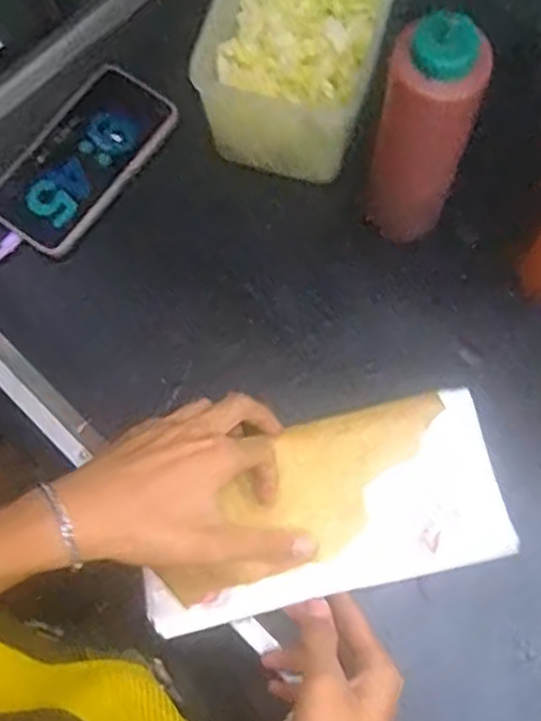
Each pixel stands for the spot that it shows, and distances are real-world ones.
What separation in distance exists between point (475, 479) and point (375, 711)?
0.637ft

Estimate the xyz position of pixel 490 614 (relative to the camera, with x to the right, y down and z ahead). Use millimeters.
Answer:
(161, 185, 507)

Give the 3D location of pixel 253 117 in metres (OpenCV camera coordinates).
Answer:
(-0.013, -0.191, 0.613)

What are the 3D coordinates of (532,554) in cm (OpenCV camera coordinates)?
(19.6, 14.5, 52.5)

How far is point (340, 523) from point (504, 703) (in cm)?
17.0

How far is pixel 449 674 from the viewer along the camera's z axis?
0.492 metres

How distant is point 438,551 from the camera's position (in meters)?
0.510

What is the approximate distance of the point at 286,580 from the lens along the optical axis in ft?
1.638

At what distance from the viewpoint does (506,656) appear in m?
0.494

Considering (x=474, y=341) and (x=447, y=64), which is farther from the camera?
(x=474, y=341)

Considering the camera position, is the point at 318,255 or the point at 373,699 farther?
the point at 318,255

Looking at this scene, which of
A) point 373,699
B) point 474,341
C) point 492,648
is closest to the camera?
point 373,699

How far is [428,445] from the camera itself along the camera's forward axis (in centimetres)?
54.2

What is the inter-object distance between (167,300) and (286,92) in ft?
0.634

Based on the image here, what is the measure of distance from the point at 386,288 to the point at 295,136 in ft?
0.469

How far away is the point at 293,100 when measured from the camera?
613 mm

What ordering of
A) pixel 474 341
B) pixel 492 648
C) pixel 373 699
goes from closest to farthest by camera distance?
1. pixel 373 699
2. pixel 492 648
3. pixel 474 341

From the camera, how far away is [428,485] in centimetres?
53.1

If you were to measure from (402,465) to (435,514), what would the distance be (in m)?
0.044

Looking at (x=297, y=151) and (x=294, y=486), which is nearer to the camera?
(x=294, y=486)

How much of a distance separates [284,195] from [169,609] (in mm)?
354

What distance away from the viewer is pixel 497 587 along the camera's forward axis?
1.694ft

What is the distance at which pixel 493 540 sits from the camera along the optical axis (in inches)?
20.26
